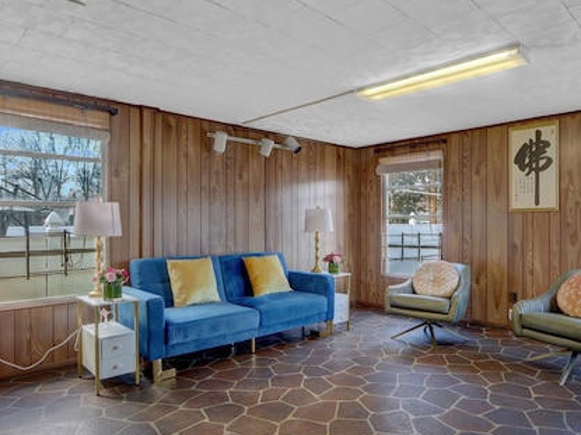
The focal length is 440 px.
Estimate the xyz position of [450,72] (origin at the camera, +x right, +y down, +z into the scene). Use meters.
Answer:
(1.23, -1.11, 3.23)

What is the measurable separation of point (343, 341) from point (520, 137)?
3055 mm

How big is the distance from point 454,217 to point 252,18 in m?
3.80

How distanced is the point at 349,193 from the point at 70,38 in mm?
4278

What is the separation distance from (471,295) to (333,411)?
9.94ft

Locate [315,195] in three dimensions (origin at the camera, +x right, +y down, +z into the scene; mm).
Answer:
(374, -311, 6059)

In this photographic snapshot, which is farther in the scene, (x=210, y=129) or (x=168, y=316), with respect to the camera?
(x=210, y=129)

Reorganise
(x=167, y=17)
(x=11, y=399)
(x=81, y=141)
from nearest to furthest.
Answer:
(x=167, y=17) < (x=11, y=399) < (x=81, y=141)

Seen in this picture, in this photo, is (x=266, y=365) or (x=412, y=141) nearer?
(x=266, y=365)

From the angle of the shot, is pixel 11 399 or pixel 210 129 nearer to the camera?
pixel 11 399

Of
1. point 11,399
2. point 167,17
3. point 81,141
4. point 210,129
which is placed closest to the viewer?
point 167,17

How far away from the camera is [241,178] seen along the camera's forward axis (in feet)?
17.4

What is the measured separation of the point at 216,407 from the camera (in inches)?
119

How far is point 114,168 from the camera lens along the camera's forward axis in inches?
171

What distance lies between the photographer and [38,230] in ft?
13.8

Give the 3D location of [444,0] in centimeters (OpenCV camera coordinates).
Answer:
(83, -116, 227)

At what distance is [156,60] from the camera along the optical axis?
130 inches

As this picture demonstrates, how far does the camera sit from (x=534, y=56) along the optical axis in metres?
2.96

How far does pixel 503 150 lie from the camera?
492cm

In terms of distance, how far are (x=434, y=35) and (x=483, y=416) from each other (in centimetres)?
249

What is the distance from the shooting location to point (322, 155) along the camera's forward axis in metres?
6.16

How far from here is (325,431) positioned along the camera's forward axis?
2.63 metres

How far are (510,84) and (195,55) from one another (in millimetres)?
2555
